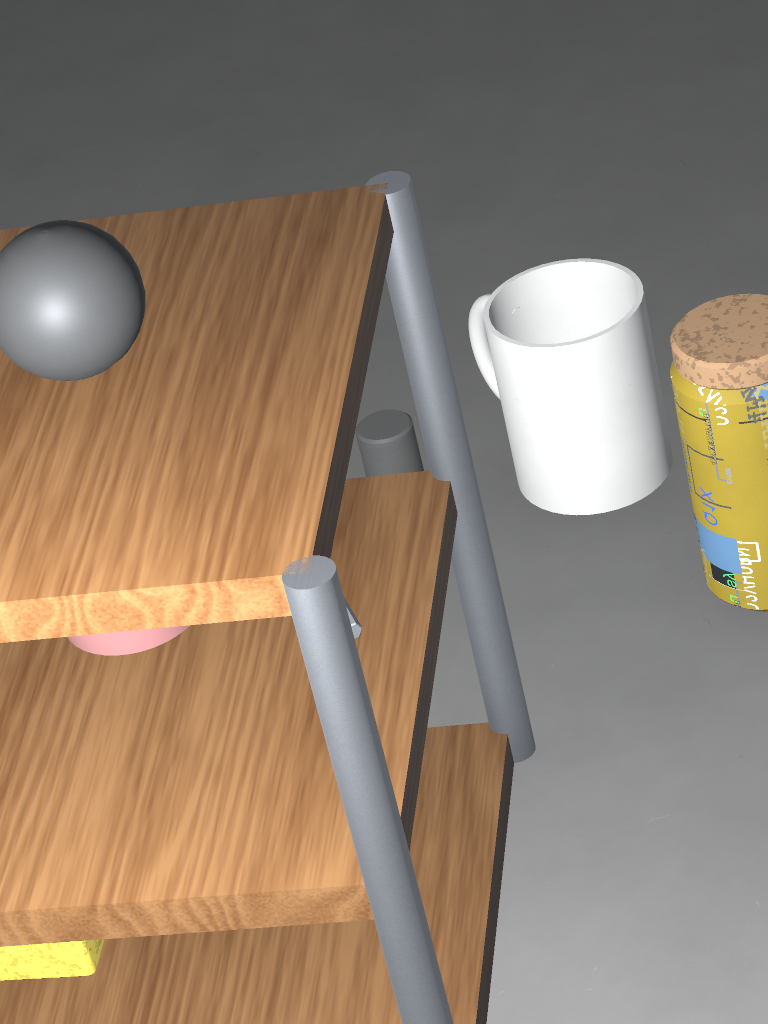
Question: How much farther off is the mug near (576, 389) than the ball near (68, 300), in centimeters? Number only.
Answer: 39

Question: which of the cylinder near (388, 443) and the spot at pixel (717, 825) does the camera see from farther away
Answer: cylinder near (388, 443)

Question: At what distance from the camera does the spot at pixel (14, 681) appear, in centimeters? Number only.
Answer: 128

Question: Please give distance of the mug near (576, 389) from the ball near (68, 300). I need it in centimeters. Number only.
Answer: 44

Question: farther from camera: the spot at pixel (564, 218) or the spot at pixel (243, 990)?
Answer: spot at pixel (564, 218)

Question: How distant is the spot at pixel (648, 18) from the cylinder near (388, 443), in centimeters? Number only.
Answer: 54

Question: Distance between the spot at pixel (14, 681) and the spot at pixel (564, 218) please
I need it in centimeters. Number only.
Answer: 65

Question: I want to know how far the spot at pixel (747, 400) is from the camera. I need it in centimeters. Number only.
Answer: 141

